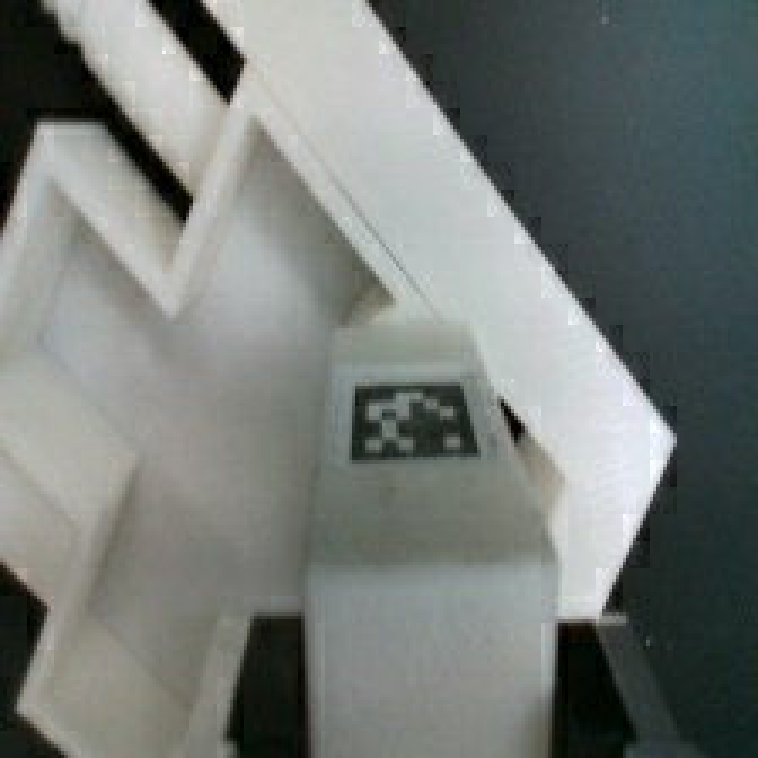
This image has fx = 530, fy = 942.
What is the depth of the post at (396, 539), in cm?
6.6
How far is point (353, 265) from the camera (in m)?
0.146
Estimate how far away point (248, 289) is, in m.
0.145
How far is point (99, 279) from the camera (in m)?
0.142
